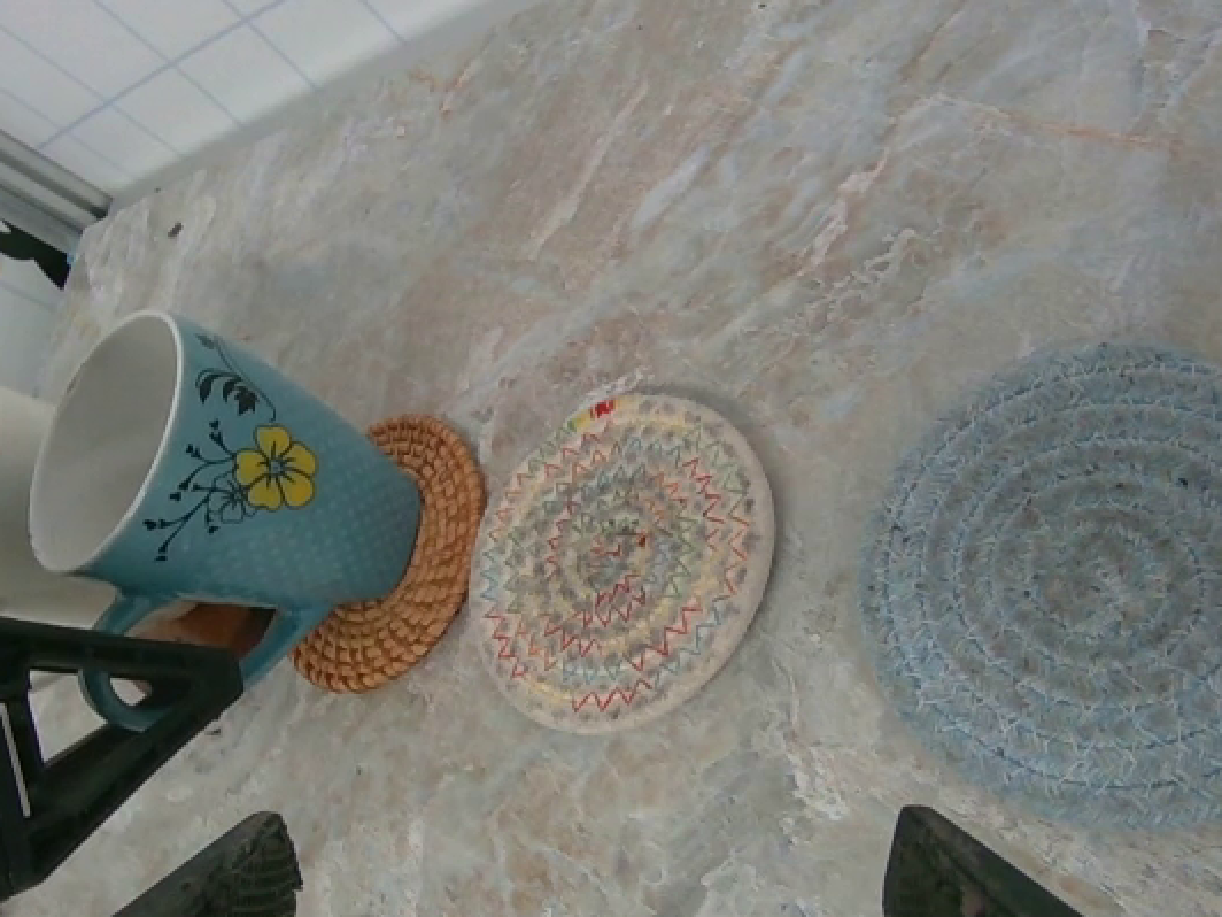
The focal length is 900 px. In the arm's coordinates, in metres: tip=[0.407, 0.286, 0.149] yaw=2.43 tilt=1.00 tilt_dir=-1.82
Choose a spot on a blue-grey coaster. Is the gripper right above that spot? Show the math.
Blue-grey coaster: at (1106, 587)
Going straight down, the gripper lands at: (949, 882)
Offset right in the picture ≈ 0.043 m
Offset up in the picture ≈ 0.058 m
Picture right, in the arm's axes = (cos(yaw), sin(yaw)) = (cos(2.43), sin(2.43)) = (-0.757, 0.653)
Picture up, in the arm's axes = (-sin(yaw), cos(yaw)) = (-0.653, -0.757)
Move = offset right · picture right + offset up · picture up = 0.043 · (-0.757, 0.653) + 0.058 · (-0.653, -0.757) = (-0.070, -0.016) m
Target = tip + move = (0.407, 0.286) + (-0.070, -0.016) = (0.337, 0.270) m
Distance to move = √((-0.070)² + (-0.016)²) = 0.072 m
Lined up (within 0.02 m)? 0.072 ≥ 0.02, so no
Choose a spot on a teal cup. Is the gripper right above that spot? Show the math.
Teal cup: at (230, 511)
Going straight down, the gripper lands at: (949, 882)
Offset right in the picture ≈ -0.156 m
Offset up in the picture ≈ 0.098 m
Picture right, in the arm's axes = (cos(yaw), sin(yaw)) = (cos(2.43), sin(2.43)) = (-0.757, 0.653)
Picture up, in the arm's axes = (-sin(yaw), cos(yaw)) = (-0.653, -0.757)
Move = offset right · picture right + offset up · picture up = -0.156 · (-0.757, 0.653) + 0.098 · (-0.653, -0.757) = (0.054, -0.176) m
Target = tip + move = (0.407, 0.286) + (0.054, -0.176) = (0.461, 0.110) m
Distance to move = √(0.054² + (-0.176)²) = 0.184 m
Lined up (within 0.02 m)? 0.184 ≥ 0.02, so no
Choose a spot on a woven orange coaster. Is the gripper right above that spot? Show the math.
Woven orange coaster: at (444, 518)
Going straight down, the gripper lands at: (949, 882)
Offset right in the picture ≈ -0.153 m
Offset up in the picture ≈ 0.123 m
Picture right, in the arm's axes = (cos(yaw), sin(yaw)) = (cos(2.43), sin(2.43)) = (-0.757, 0.653)
Picture up, in the arm's axes = (-sin(yaw), cos(yaw)) = (-0.653, -0.757)
Move = offset right · picture right + offset up · picture up = -0.153 · (-0.757, 0.653) + 0.123 · (-0.653, -0.757) = (0.036, -0.193) m
Target = tip + move = (0.407, 0.286) + (0.036, -0.193) = (0.443, 0.093) m
Distance to move = √(0.036² + (-0.193)²) = 0.196 m
Lined up (within 0.02 m)? 0.196 ≥ 0.02, so no
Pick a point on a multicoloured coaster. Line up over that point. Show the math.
Multicoloured coaster: at (621, 557)
Going straight down, the gripper lands at: (949, 882)
Offset right in the picture ≈ -0.078 m
Offset up in the picture ≈ 0.092 m
Picture right, in the arm's axes = (cos(yaw), sin(yaw)) = (cos(2.43), sin(2.43)) = (-0.757, 0.653)
Picture up, in the arm's axes = (-sin(yaw), cos(yaw)) = (-0.653, -0.757)
Move = offset right · picture right + offset up · picture up = -0.078 · (-0.757, 0.653) + 0.092 · (-0.653, -0.757) = (-0.001, -0.121) m
Target = tip + move = (0.407, 0.286) + (-0.001, -0.121) = (0.406, 0.165) m
Distance to move = √((-0.001)² + (-0.121)²) = 0.121 m
Lined up before moving (within 0.02 m)? 0.121 ≥ 0.02, so no
